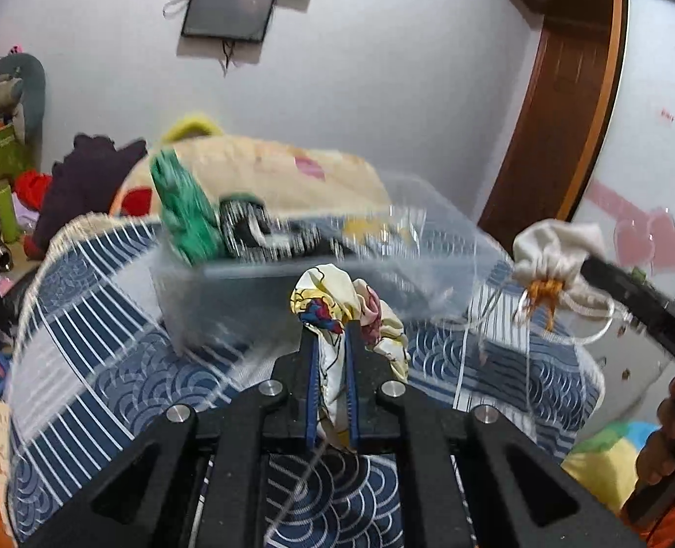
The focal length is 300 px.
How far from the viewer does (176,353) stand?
7.11 inches

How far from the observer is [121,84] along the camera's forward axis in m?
0.941

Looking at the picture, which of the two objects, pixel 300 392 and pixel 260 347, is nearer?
pixel 300 392

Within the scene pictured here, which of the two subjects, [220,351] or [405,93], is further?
[405,93]

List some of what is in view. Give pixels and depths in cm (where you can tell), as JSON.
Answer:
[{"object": "crumpled cartoon-print cloth", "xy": [334, 300], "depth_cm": 12.7}, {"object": "black-and-white garment", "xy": [255, 231], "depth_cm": 18.1}, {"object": "orange-brown cord", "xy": [547, 293]}, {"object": "clear plastic bin", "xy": [285, 290]}, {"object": "blue wave-patterned quilt", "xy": [103, 290], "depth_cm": 20.0}]

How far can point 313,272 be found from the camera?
0.135 m

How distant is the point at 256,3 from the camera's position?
0.901 metres

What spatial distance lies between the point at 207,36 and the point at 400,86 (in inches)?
42.95

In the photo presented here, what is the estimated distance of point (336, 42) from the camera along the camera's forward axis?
120.6 cm

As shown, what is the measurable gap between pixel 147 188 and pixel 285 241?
0.530 metres

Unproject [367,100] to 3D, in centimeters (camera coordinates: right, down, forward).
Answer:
(17.3, -96.1, 147.5)

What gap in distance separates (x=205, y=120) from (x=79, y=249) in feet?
4.265

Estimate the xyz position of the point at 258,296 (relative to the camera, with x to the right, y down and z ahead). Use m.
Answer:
(-0.046, 0.013, 0.170)

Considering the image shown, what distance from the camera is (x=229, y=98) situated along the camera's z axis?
4.003ft

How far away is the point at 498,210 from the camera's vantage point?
210.8 cm

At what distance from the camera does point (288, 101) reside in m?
1.338

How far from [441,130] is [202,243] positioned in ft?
6.567

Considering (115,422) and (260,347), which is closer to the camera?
(115,422)
